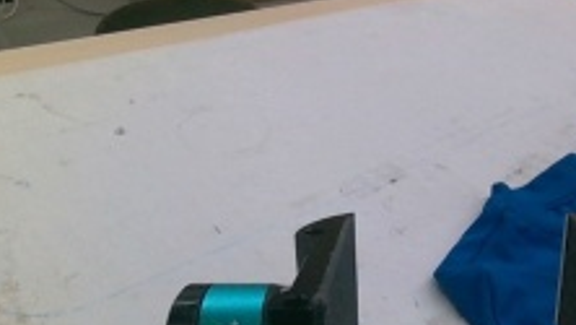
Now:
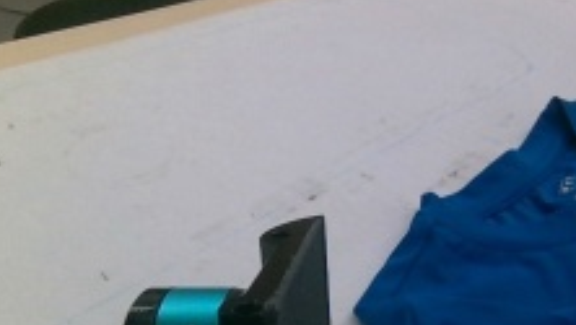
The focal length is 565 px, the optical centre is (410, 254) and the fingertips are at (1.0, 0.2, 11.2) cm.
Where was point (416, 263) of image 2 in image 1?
[487, 241]
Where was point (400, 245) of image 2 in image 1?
[474, 225]
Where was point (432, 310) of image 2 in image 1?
[505, 277]
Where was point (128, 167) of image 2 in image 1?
[232, 143]
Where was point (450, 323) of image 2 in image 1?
[520, 290]
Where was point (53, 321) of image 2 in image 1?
[177, 261]
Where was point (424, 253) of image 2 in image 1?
[494, 233]
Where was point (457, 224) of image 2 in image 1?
[524, 212]
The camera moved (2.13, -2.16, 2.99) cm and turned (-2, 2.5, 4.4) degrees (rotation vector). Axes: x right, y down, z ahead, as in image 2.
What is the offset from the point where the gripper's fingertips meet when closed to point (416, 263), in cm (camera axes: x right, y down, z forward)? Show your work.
Match in image 1: (487, 241)
Lens distortion: small
Corrected for the turn = (487, 241) rotated by (2, -2.5, -4.4) degrees = (460, 216)
Disparity in y = 216 - 263 = -47 px
Pixels from centre = 216 - 254 = -38 px
Depth = (focal length · move down - pixels from centre · move ahead) / disparity = (565 · (-2.16) - (-38) · 2.99) / (-47) = (-1220.4 - (-113.62)) / (-47) = -1106.78 / (-47) = 23.5 cm
Right of the camera = (x - centre x) · depth / focal length = (416 - 410) · 23.5 / 565 = 0.2 cm
Down from the camera = (y - centre y) · depth / focal length = (263 - 254) · 23.5 / 565 = 0.4 cm
Offset = (right, down, depth) - fingertips = (0.2, 0.4, 23.5) - (1.0, 0.2, 11.2) = (-0.8, 0.2, 12.3) cm
Is that point where the fingertips would close? no
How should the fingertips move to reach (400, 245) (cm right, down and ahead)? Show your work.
Match in image 1: (474, 225)
Lens distortion: small
Corrected for the turn = (474, 225) rotated by (2, -2.5, -4.4) degrees = (446, 201)
Disparity in x = 446 - 400 = 46 px
Pixels from centre = 446 - 410 = 36 px
Depth = (focal length · move right - pixels from centre · move ahead) / disparity = (565 · 2.13 - 36 · 2.99) / 46 = (1203.45 - 107.64) / 46 = 1095.81 / 46 = 23.8 cm
Right of the camera = (x - centre x) · depth / focal length = (400 - 410) · 23.8 / 565 = -0.4 cm
Down from the camera = (y - centre y) · depth / focal length = (245 - 254) · 23.8 / 565 = -0.4 cm
Offset = (right, down, depth) - fingertips = (-0.4, -0.4, 23.8) - (1.0, 0.2, 11.2) = (-1.4, -0.6, 12.6) cm
Is that point where the fingertips would close? no
